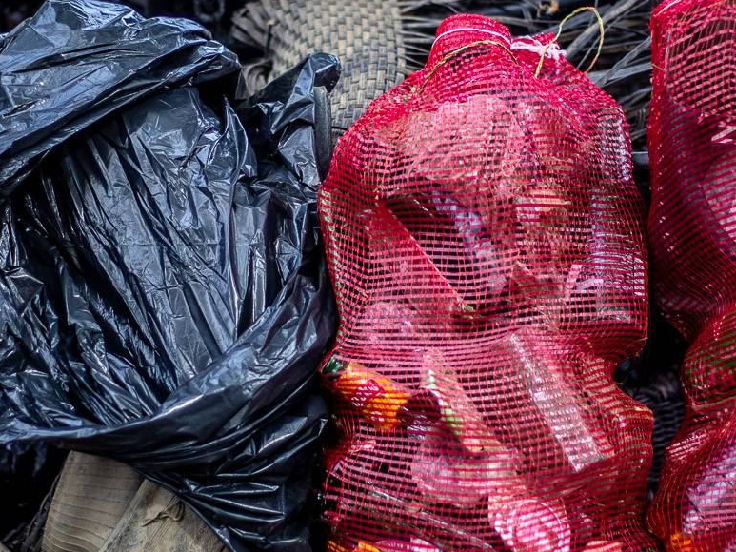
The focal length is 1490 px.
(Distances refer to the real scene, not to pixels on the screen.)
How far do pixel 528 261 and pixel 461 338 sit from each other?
0.15 meters

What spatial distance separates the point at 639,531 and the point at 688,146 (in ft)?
1.89

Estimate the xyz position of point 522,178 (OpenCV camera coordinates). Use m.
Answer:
(0.22, -0.14, 2.16)

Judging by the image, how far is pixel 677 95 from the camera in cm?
222

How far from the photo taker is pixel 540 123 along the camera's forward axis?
2.20 meters

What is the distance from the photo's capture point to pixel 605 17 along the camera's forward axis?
2.75 meters

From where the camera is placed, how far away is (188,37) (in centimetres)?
236

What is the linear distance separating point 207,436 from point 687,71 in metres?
0.89

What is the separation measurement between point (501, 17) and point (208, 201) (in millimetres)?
876

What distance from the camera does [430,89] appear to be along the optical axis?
2.25 meters

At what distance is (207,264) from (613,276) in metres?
0.61

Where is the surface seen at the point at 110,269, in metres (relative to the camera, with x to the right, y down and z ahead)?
(-0.39, -0.01, 2.24)

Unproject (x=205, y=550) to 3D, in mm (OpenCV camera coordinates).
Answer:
(-230, 385, 2117)

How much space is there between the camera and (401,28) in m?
2.79

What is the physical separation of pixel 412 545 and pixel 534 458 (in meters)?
0.21

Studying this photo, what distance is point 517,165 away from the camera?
2159 millimetres

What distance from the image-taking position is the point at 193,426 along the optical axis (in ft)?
6.68

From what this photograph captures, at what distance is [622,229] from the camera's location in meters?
2.28
